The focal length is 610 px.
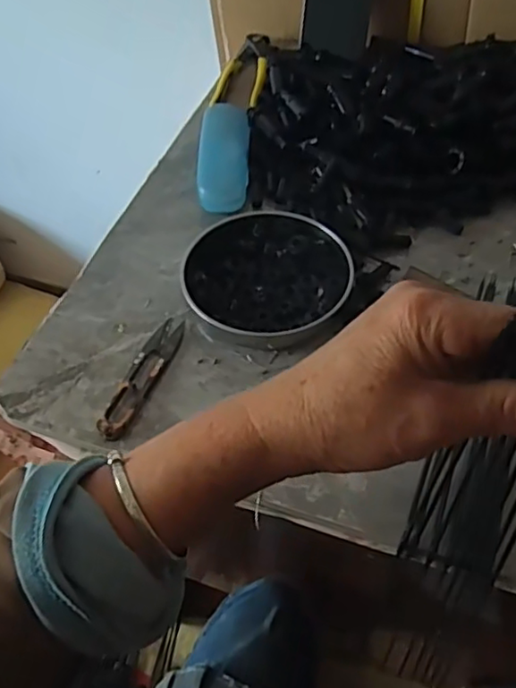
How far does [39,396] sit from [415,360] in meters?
0.33

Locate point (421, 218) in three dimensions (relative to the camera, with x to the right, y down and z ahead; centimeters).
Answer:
(15.6, -11.9, 58.8)

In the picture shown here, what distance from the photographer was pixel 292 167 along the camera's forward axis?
2.049 ft

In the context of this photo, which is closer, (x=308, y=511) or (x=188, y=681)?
(x=308, y=511)

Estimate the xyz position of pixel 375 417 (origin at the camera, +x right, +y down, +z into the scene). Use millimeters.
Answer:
(44, 28, 230)

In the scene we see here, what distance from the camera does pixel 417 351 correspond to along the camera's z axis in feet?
0.76

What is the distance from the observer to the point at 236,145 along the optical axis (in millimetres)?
634

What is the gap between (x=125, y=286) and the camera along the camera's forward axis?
1.792 feet

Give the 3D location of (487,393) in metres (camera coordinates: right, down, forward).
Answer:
(0.088, 0.019, 0.235)

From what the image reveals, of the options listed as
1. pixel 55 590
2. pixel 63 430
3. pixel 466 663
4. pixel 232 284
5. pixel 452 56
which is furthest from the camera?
pixel 466 663

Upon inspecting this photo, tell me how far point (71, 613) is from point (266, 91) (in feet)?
2.06

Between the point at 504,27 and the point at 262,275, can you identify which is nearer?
the point at 262,275

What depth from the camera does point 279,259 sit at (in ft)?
1.78

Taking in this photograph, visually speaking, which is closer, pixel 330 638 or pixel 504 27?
pixel 504 27

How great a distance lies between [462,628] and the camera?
1.01 metres

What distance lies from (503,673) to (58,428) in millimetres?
990

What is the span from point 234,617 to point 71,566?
428 mm

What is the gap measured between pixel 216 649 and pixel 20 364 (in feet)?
1.05

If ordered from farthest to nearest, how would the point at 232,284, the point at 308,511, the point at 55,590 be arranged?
the point at 232,284
the point at 308,511
the point at 55,590

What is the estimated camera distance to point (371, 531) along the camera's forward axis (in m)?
0.41

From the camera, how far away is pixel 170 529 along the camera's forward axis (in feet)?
0.82

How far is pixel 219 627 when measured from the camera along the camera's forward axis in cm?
60.3

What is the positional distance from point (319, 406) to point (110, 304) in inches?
12.99
